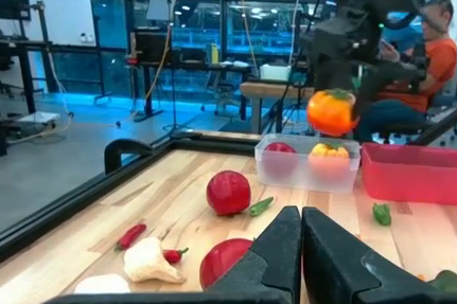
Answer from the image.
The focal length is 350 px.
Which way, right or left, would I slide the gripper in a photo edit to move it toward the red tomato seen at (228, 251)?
left
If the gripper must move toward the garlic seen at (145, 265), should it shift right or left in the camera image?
left
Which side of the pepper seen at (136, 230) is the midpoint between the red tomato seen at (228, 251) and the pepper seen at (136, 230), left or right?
right
